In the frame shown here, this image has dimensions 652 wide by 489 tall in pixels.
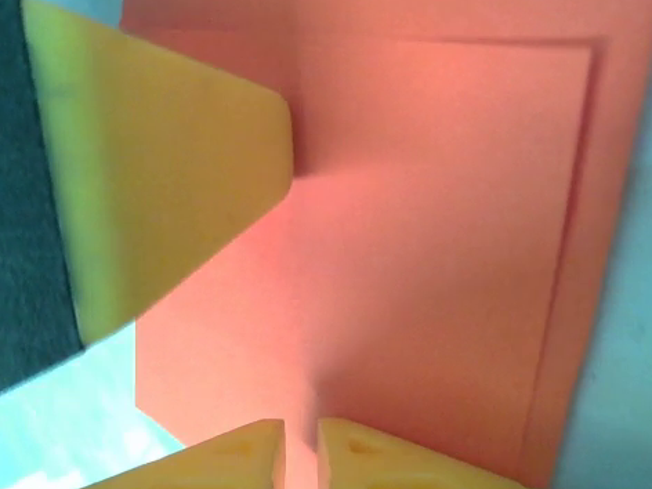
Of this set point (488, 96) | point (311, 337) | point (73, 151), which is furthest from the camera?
point (311, 337)

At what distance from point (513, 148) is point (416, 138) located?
1.3 centimetres

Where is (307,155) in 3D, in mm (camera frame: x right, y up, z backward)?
(-3, 14, -84)

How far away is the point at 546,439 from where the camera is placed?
0.226ft

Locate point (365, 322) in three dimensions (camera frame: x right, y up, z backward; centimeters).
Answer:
(0.6, -1.2, -8.3)

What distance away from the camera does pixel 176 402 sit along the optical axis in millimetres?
122

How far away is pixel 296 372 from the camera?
95 mm

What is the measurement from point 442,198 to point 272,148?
0.02 meters

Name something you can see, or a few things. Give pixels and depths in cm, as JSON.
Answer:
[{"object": "paper", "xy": [439, 220], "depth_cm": 7.2}]

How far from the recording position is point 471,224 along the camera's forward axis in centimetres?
6.9

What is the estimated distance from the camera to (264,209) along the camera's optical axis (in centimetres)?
7.6

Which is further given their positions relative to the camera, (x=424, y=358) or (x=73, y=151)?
(x=424, y=358)

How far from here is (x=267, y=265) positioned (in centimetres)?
9.4

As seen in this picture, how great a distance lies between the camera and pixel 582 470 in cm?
6.7

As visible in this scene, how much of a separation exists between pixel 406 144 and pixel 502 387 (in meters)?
0.03

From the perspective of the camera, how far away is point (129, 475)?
0.227ft

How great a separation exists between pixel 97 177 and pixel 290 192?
45mm

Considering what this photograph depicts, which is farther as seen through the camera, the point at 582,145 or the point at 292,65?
the point at 292,65
